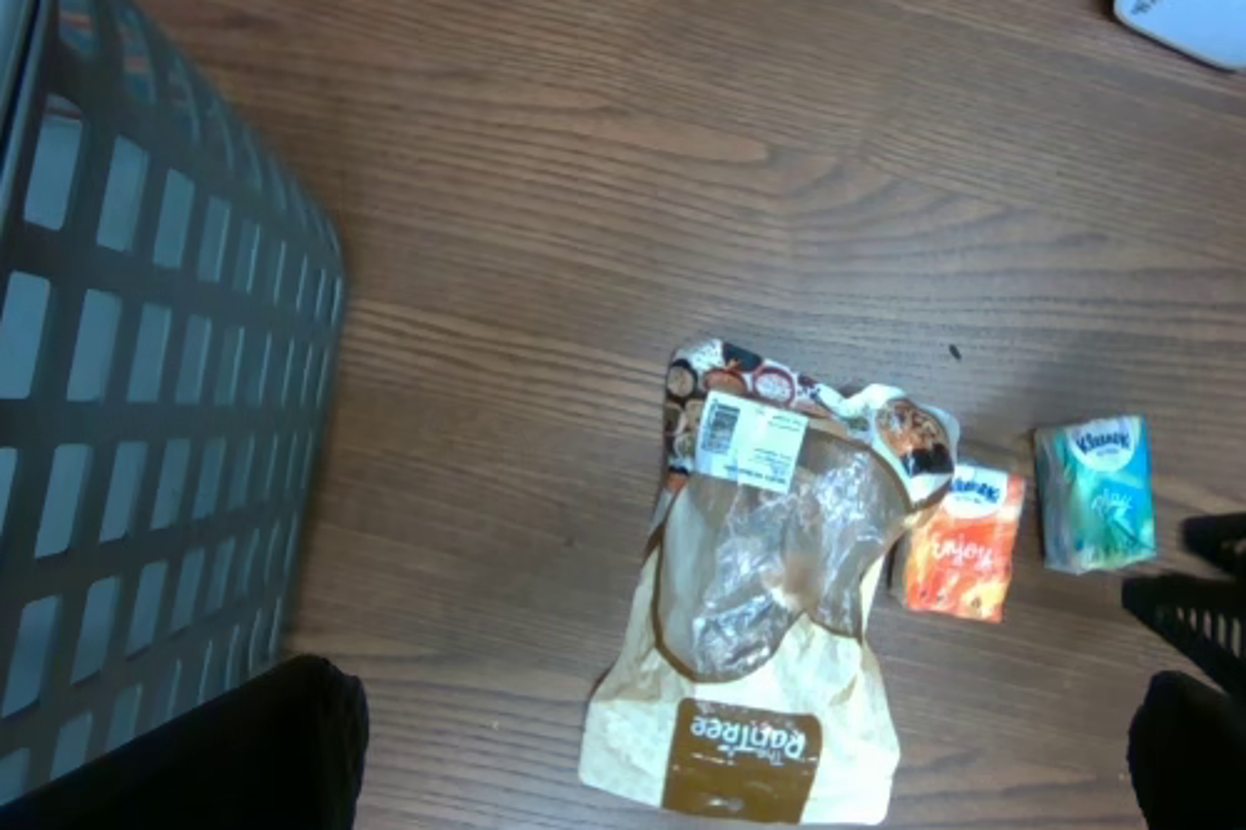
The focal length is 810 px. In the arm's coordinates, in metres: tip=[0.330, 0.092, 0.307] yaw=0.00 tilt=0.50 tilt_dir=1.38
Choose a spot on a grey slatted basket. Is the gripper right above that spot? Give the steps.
Grey slatted basket: pixel (143, 265)
Where the gripper would land: (675, 512)
Error right in the image ≈ -0.142 m
Error up in the image ≈ 0.075 m
Image right, in the arm's axes = (cos(yaw), sin(yaw)) = (cos(0.00), sin(0.00)) = (1.000, 0.000)
Image up, in the arm's axes = (-sin(yaw), cos(yaw)) = (0.000, 1.000)
Move = error right × image right + error up × image up = -0.142 × (1.000, 0.000) + 0.075 × (0.000, 1.000) = (-0.142, 0.075) m
Goal = tip + move = (0.330, 0.092) + (-0.142, 0.075) = (0.188, 0.167) m
Distance to move = √((-0.142)² + 0.075²) = 0.161 m
Lined up (within 0.02 m)? 0.161 ≥ 0.02, so no
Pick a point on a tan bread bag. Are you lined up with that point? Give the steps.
Tan bread bag: pixel (741, 726)
Where the gripper would land: (675, 512)
Error right in the image ≈ 0.032 m
Error up in the image ≈ -0.097 m
Image right, in the arm's axes = (cos(yaw), sin(yaw)) = (cos(0.00), sin(0.00)) = (1.000, 0.000)
Image up, in the arm's axes = (-sin(yaw), cos(yaw)) = (0.000, 1.000)
Move = error right × image right + error up × image up = 0.032 × (1.000, 0.000) + (-0.097) × (0.000, 1.000) = (0.032, -0.097) m
Goal = tip + move = (0.330, 0.092) + (0.032, -0.097) = (0.362, -0.005) m
Distance to move = √(0.032² + (-0.097)²) = 0.102 m
Lined up (within 0.02 m)? 0.102 ≥ 0.02, so no
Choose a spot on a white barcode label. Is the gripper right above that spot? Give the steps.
White barcode label: pixel (751, 432)
Where the gripper would land: (675, 512)
Error right in the image ≈ 0.034 m
Error up in the image ≈ 0.039 m
Image right, in the arm's axes = (cos(yaw), sin(yaw)) = (cos(0.00), sin(0.00)) = (1.000, 0.000)
Image up, in the arm's axes = (-sin(yaw), cos(yaw)) = (0.000, 1.000)
Move = error right × image right + error up × image up = 0.034 × (1.000, 0.000) + 0.039 × (0.000, 1.000) = (0.034, 0.039) m
Goal = tip + move = (0.330, 0.092) + (0.034, 0.039) = (0.364, 0.131) m
Distance to move = √(0.034² + 0.039²) = 0.052 m
Lined up (within 0.02 m)? 0.052 ≥ 0.02, so no
